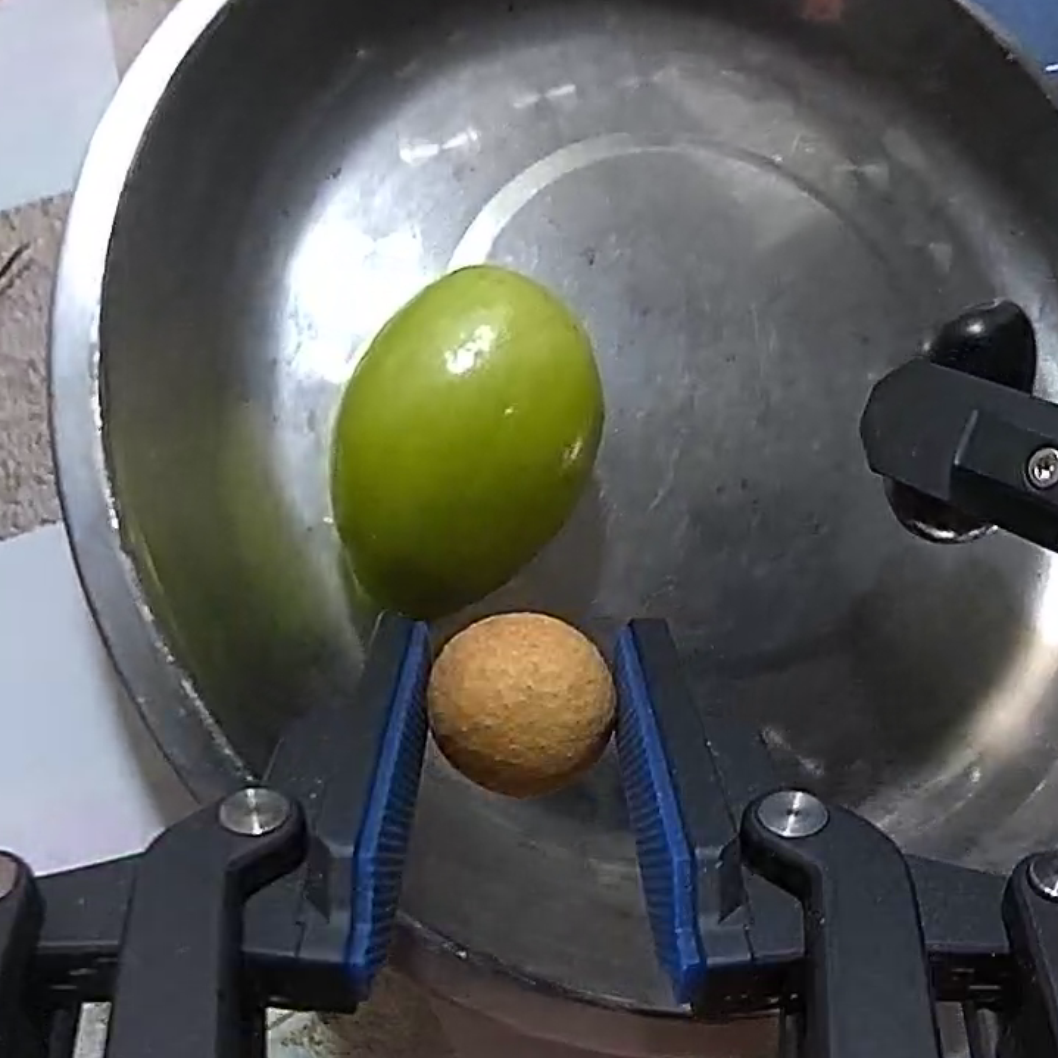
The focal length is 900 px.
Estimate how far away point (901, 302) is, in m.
0.20
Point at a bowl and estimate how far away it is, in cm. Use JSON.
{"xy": [645, 81], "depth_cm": 19.5}
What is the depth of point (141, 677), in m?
0.10
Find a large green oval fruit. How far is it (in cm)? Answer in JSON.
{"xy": [465, 439], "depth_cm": 12.3}
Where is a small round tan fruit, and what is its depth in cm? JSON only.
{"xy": [523, 699], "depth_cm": 10.7}
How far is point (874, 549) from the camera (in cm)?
17.3
